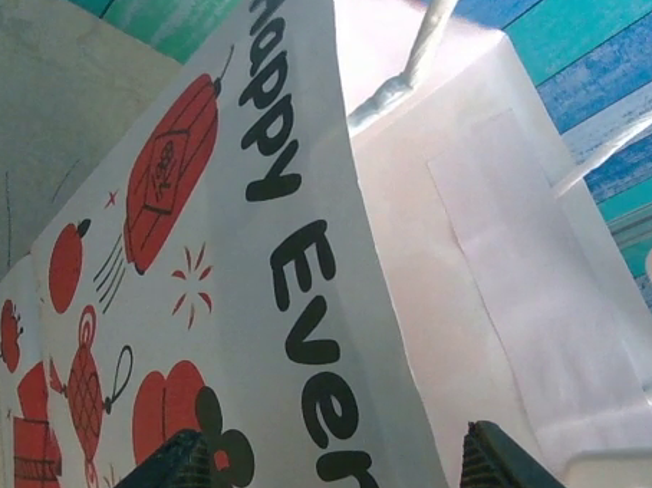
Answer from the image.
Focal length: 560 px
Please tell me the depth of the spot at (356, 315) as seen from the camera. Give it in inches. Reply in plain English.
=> The spot at (356, 315) has a depth from the camera of 3.9 inches.
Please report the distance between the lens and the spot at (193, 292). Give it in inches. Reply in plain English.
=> Seen from the camera, the spot at (193, 292) lies at a depth of 5.6 inches.
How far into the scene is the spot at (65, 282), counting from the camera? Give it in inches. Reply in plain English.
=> The spot at (65, 282) lies at roughly 8.6 inches from the camera.
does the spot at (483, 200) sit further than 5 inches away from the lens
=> Yes.
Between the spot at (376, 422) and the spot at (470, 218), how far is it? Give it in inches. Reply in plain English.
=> The direct distance between the spot at (470, 218) and the spot at (376, 422) works out to 5.4 inches.
